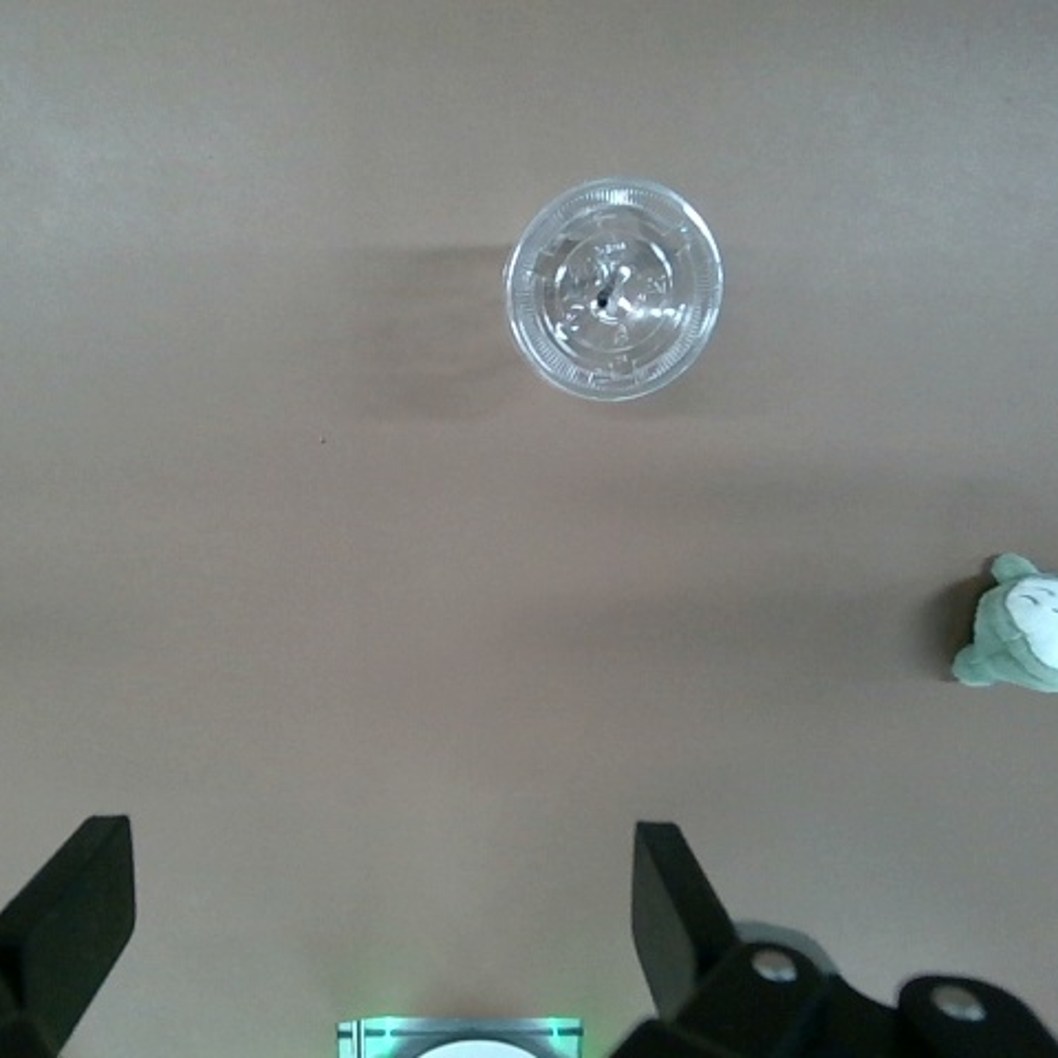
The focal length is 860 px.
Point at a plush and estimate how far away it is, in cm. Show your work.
Pixel: (1048, 629)
Edge pixels: (1040, 688), (1053, 574)
Apparent size = √((1053 − 1040)² + (688 − 574)²) = 115 px
True size ≈ 7.3 cm
Depth = focal length × true size / apparent size = 860 × 7.3 / 115 = 54.6 cm
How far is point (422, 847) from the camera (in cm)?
63.2
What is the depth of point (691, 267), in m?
0.384
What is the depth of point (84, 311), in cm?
51.7
